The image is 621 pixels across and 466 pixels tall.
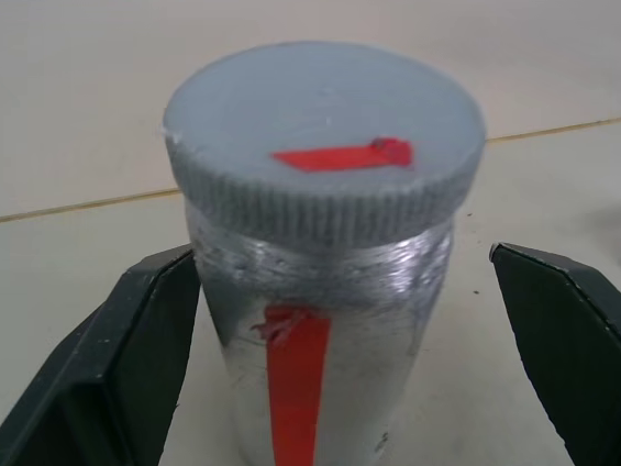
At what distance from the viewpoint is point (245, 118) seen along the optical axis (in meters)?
0.06

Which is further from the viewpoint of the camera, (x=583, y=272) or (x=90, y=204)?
(x=90, y=204)

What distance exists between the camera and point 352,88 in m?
0.07

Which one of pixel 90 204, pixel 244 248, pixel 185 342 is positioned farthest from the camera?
pixel 90 204

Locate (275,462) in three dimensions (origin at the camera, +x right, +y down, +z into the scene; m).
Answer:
(-0.008, 0.052, 0.097)

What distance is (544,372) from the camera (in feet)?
0.26

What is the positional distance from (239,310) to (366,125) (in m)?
0.03

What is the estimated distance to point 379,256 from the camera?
62mm

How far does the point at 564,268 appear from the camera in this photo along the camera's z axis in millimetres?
76

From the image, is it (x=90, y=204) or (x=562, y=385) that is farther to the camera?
(x=90, y=204)

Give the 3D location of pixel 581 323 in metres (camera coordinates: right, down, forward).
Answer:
(0.044, 0.015, 0.069)

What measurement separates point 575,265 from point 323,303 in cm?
4.8

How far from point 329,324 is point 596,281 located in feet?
0.15

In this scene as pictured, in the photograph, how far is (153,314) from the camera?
7.0cm

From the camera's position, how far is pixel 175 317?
7.9 cm

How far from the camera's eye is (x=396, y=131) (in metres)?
0.07

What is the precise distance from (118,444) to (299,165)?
1.89 inches

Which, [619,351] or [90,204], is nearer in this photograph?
[619,351]

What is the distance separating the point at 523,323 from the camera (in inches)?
3.44

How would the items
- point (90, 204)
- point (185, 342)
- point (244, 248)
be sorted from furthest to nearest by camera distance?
point (90, 204) → point (185, 342) → point (244, 248)

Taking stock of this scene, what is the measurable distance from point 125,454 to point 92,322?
0.066 ft

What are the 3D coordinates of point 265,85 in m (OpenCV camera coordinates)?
(-0.007, -0.023, 0.067)

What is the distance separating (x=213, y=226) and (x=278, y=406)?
0.04 meters
